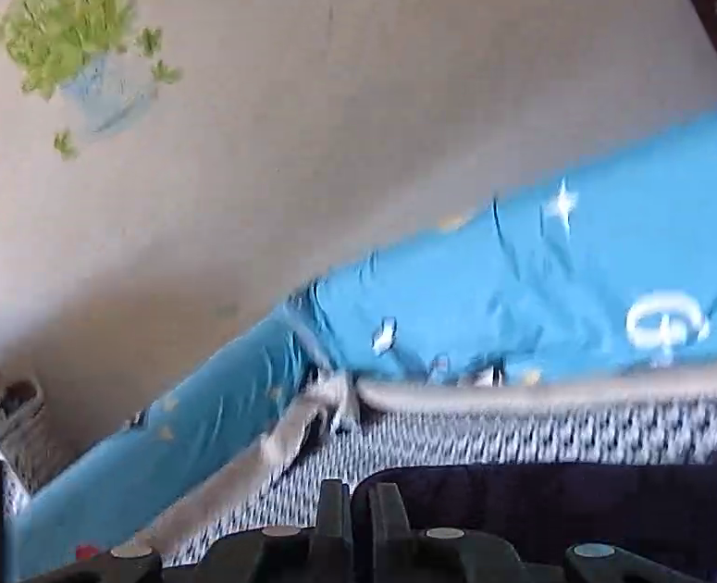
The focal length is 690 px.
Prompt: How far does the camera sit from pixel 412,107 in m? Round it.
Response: 1.4 m.

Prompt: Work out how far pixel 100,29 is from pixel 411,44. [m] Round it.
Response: 0.6 m.

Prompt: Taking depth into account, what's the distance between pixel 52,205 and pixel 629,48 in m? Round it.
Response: 1.3 m.

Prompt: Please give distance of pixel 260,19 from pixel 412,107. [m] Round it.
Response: 0.4 m.

